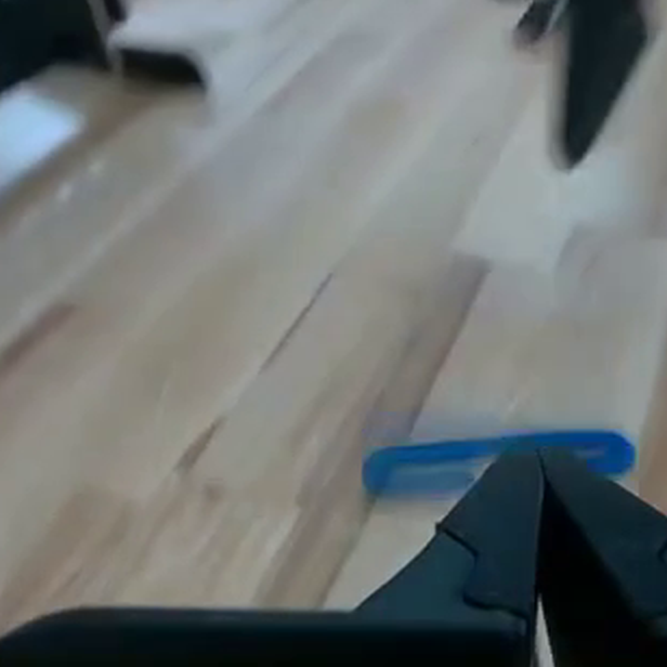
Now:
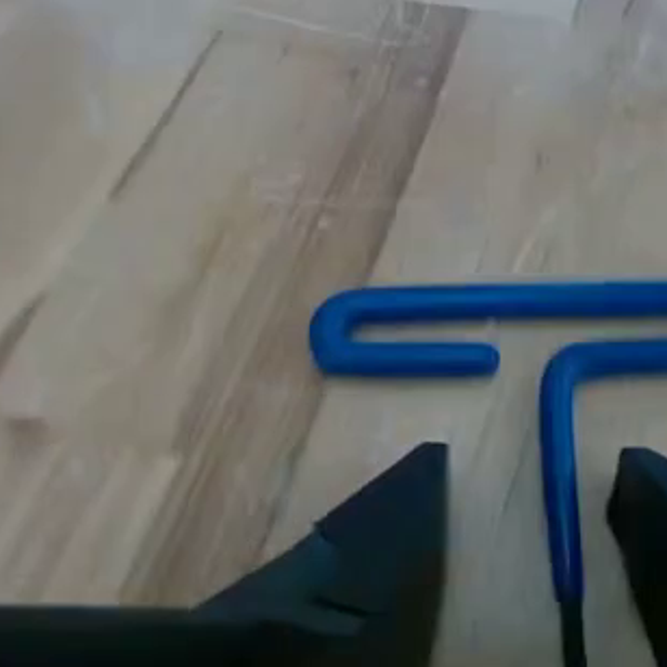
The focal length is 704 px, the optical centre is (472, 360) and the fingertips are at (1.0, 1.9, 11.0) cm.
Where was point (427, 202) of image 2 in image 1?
[453, 378]
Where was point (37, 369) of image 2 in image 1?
[220, 456]
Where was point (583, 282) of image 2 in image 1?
[539, 432]
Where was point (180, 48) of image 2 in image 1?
[307, 281]
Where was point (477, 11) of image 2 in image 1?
[496, 262]
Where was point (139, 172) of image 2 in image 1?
[281, 353]
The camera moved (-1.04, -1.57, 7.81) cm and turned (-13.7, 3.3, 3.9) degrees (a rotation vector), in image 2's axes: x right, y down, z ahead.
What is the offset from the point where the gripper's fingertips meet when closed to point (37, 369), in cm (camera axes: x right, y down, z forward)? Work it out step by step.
Same point in image 1: (220, 456)
Lens distortion: small
Corrected for the turn = (220, 456) rotated by (13.7, -3.3, -3.9) degrees = (177, 306)
Parallax in x = 177 − 37 = 140 px
Pixels from centre = 177 − 472 = -295 px
Depth = (focal length × move right − pixels from centre × move ahead) ÷ parallax = (704 × (-1.04) − (-295) × 7.81) ÷ 140 = (-732.16 − (-2303.95)) ÷ 140 = 1571.79 ÷ 140 = 11.2 cm
Right of the camera = (x − centre x) × depth ÷ focal length = (37 − 472) × 11.2 ÷ 704 = -6.9 cm
Down from the camera = (y − centre y) × depth ÷ focal length = (369 − 360) × 11.2 ÷ 704 = 0.1 cm
Offset = (right, down, depth) − fingertips = (-6.9, 0.1, 11.2) − (1.0, 1.9, 11.0) = (-7.9, -1.8, 0.2) cm
Between the fingers? no
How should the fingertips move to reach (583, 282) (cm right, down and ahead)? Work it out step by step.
Same point in image 1: (539, 432)
Lens distortion: small
Corrected for the turn = (539, 432) rotated by (13.7, -3.3, -3.9) degrees = (497, 260)
Parallax in x = 497 − 583 = -86 px
Pixels from centre = 497 − 472 = 25 px
Depth = (focal length × move right − pixels from centre × move ahead) ÷ parallax = (704 × (-1.04) − 25 × 7.81) ÷ (-86) = (-732.16 − 195.25) ÷ (-86) = -927.41 ÷ (-86) = 10.8 cm
Right of the camera = (x − centre x) × depth ÷ focal length = (583 − 472) × 10.8 ÷ 704 = 1.7 cm
Down from the camera = (y − centre y) × depth ÷ focal length = (282 − 360) × 10.8 ÷ 704 = -1.2 cm
Offset = (right, down, depth) − fingertips = (1.7, -1.2, 10.8) − (1.0, 1.9, 11.0) = (0.7, -3.1, -0.2) cm
Between the fingers? no
